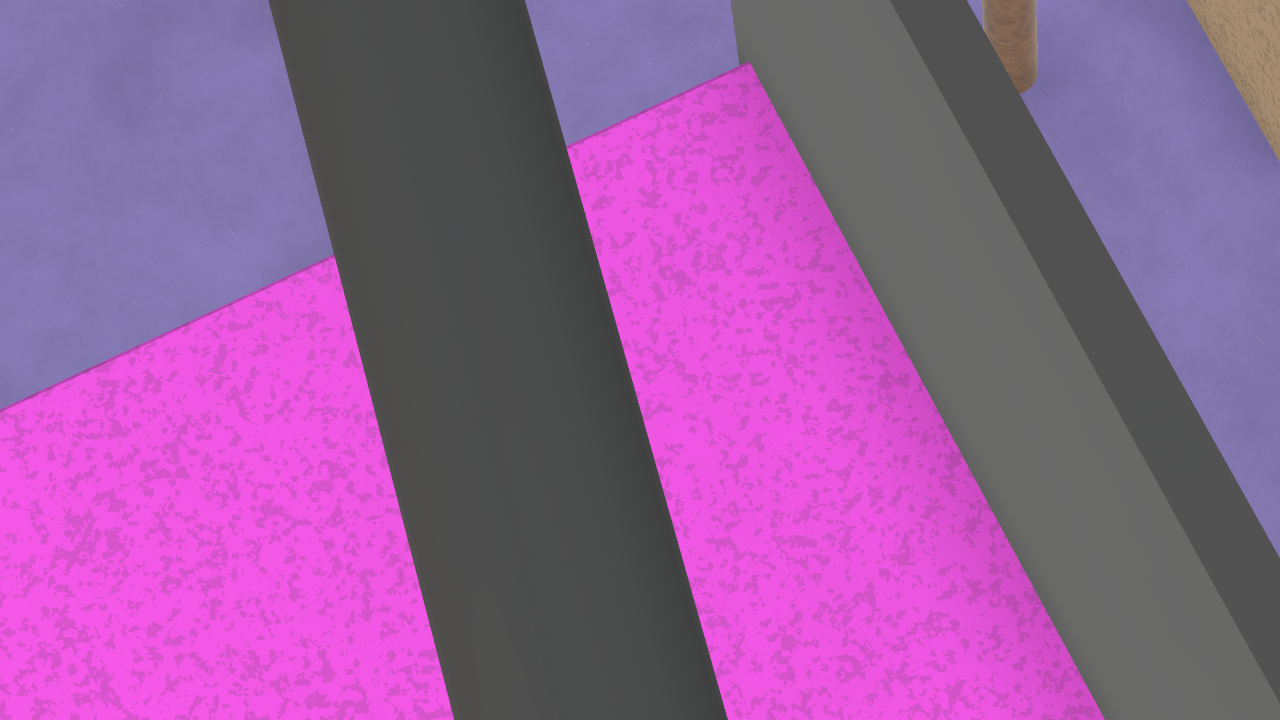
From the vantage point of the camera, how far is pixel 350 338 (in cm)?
194.8

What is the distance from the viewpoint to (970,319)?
5.820 feet

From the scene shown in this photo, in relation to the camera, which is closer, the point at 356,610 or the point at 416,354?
the point at 416,354

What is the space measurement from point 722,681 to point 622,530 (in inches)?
23.10

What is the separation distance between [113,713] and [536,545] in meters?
0.62

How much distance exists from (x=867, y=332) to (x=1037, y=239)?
31.3 centimetres

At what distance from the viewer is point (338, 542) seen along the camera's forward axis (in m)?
1.92

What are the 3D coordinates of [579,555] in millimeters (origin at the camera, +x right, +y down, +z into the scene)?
(-14, 45, 1302)

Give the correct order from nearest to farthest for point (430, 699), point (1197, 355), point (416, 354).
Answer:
point (416, 354) < point (430, 699) < point (1197, 355)

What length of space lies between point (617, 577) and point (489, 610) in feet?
0.10

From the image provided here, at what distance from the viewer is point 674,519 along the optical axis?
1915 millimetres

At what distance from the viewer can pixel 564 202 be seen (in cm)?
135.9

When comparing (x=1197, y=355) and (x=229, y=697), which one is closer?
(x=229, y=697)

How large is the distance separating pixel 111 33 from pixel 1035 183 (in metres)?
1.48

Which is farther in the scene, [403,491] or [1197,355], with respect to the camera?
[1197,355]

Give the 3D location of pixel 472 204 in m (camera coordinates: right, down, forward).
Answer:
(-0.040, -0.037, 1.344)

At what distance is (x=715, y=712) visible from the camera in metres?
1.30

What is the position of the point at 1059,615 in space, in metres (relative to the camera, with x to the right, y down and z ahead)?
(0.139, 0.084, 1.870)

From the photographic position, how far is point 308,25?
4.530ft

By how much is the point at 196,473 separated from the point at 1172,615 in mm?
409

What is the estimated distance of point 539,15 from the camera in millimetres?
3032

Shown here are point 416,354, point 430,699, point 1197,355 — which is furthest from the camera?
point 1197,355

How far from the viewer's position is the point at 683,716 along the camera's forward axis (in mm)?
1291
